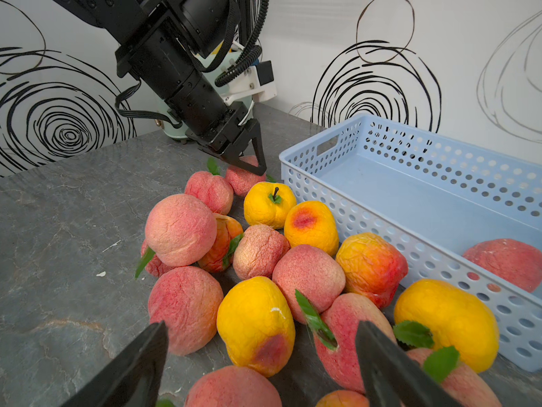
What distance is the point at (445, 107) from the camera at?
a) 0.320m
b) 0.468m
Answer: b) 0.468m
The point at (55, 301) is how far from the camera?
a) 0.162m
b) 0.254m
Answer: b) 0.254m
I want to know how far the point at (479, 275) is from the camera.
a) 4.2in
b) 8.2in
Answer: b) 8.2in
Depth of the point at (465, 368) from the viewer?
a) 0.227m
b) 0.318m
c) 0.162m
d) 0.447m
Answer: c) 0.162m
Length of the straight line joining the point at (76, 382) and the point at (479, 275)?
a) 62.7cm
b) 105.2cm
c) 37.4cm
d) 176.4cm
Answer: c) 37.4cm
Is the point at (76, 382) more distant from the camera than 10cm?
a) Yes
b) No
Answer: a) Yes
